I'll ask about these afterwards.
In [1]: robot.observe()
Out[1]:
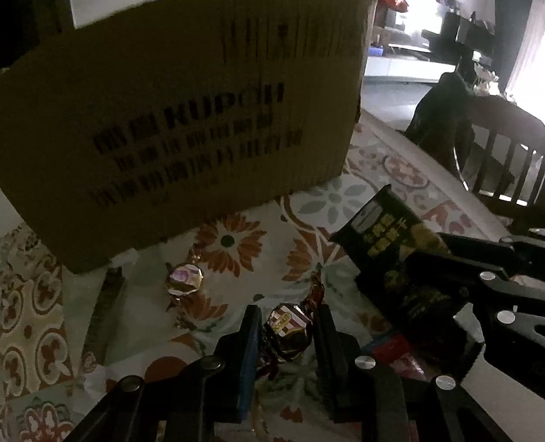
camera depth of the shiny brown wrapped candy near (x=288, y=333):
10.6 cm
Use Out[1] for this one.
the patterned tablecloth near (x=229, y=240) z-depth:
18.3 cm
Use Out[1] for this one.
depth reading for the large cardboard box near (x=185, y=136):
13.2 cm
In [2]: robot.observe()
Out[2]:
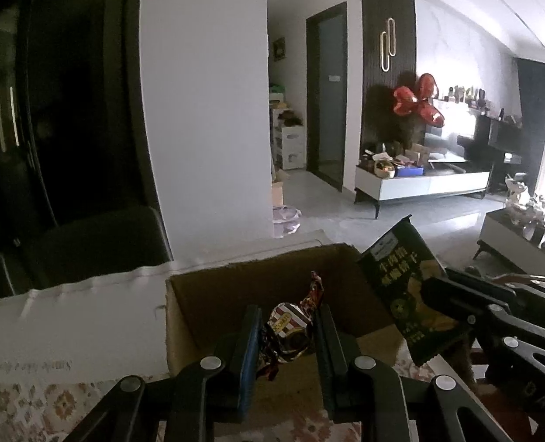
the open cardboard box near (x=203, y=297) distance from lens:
31.3 cm
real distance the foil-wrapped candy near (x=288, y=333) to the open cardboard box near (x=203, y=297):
23.1 cm
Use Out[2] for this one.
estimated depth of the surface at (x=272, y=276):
32.9 cm
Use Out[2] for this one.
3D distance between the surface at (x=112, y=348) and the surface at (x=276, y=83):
427.1 cm
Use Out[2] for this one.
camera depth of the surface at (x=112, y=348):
36.2 cm
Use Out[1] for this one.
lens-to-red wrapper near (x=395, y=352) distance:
11.9 cm
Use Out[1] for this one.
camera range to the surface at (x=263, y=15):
9.9 cm
